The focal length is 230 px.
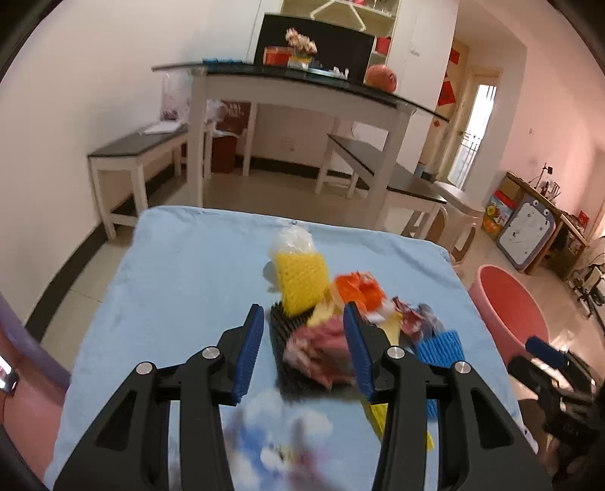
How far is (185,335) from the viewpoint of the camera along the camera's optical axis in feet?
0.637

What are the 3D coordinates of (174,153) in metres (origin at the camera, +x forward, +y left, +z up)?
(1.446, 0.967, 0.717)

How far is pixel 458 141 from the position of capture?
8.255ft

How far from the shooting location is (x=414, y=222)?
1.095 meters

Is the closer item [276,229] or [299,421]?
[299,421]

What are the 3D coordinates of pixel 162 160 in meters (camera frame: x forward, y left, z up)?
(1.327, 0.987, 0.616)

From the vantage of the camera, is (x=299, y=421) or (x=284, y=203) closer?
(x=299, y=421)

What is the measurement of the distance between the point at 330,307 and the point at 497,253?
2411 millimetres

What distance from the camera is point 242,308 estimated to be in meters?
0.238

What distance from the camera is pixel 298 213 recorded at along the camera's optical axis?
141.0 cm

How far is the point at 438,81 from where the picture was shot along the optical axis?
1318 mm

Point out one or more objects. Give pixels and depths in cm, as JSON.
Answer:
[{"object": "light blue cloth-covered table", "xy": [181, 271], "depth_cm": 25.2}]

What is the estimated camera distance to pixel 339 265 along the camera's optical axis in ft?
1.059

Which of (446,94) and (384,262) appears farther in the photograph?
(446,94)

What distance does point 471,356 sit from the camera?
225 millimetres

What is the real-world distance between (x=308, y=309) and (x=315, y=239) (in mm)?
150

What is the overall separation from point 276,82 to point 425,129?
166.7 centimetres

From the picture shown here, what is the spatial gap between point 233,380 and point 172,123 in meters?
1.490
